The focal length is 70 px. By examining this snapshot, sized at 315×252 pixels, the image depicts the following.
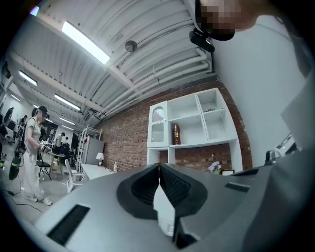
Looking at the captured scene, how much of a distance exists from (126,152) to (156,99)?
4.581 ft

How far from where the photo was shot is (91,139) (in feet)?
5.802

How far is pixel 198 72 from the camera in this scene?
44.95 inches

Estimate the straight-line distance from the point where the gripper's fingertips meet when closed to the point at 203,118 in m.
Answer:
0.780

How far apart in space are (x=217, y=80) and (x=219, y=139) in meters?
1.209

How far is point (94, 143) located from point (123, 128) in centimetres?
110.2

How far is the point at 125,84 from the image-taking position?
1572 mm

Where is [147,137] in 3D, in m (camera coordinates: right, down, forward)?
(-0.207, 0.236, 1.388)

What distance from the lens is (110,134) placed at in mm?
2205

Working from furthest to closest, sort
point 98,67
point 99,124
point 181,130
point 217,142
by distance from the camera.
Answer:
point 99,124 → point 98,67 → point 181,130 → point 217,142

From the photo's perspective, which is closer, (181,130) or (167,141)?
(167,141)

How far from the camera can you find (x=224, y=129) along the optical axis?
743 mm

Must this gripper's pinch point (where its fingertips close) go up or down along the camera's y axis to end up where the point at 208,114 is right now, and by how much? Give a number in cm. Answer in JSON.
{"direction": "up", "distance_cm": 17.4}

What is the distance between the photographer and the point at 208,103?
0.954 metres

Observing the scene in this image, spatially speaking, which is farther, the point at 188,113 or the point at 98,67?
the point at 98,67

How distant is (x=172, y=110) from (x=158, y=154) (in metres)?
0.741

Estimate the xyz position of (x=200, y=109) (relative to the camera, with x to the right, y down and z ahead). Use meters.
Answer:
(0.482, -0.188, 0.762)

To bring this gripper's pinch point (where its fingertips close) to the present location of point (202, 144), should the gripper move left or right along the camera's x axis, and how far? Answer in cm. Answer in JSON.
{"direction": "right", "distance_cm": 43.0}

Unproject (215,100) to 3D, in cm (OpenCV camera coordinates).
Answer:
(80.3, -34.7, 84.8)

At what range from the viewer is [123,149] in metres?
1.619

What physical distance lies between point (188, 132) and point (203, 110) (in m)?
0.390

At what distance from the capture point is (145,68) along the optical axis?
4.666 feet

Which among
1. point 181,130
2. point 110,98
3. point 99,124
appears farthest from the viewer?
point 99,124

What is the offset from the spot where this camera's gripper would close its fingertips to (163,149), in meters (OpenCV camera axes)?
(0.058, 0.240, 0.780)

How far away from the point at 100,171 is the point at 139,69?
2321mm

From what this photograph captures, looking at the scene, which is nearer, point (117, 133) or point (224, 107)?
point (224, 107)

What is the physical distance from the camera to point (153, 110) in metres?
1.098
